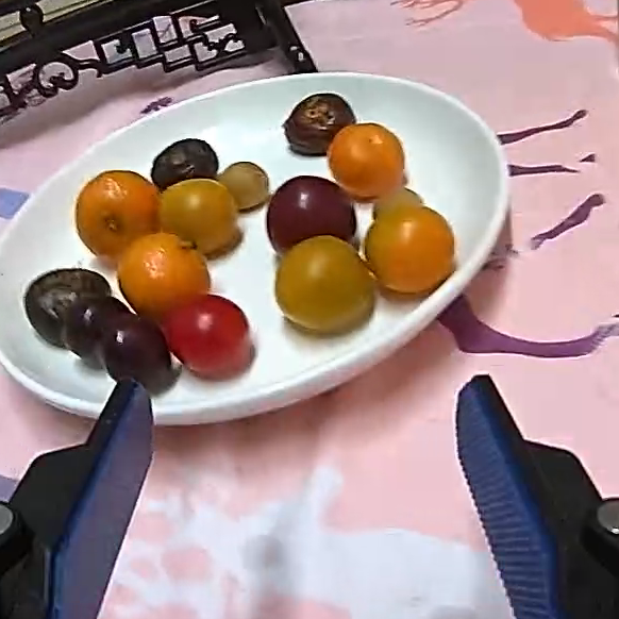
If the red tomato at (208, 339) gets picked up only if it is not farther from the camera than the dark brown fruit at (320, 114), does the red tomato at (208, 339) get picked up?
yes

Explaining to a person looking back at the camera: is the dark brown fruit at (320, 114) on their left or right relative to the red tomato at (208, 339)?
left

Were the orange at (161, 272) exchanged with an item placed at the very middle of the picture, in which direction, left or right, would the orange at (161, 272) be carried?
right

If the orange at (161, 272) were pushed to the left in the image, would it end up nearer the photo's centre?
no

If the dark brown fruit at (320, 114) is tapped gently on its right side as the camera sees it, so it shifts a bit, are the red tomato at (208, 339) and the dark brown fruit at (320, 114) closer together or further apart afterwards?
closer together

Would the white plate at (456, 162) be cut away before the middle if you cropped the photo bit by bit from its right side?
yes

